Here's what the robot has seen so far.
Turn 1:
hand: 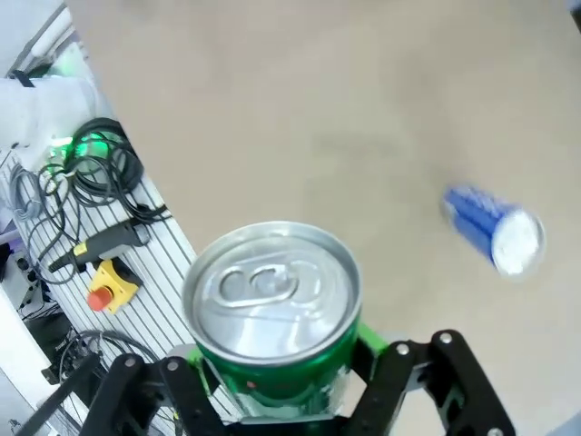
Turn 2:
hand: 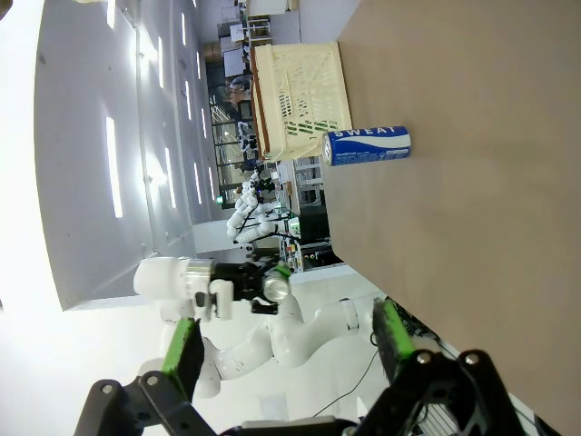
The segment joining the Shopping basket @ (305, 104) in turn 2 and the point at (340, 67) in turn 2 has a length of 12.7cm.
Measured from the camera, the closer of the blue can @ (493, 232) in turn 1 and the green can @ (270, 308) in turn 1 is the green can.
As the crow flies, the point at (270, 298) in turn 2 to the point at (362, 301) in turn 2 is 40.4cm.
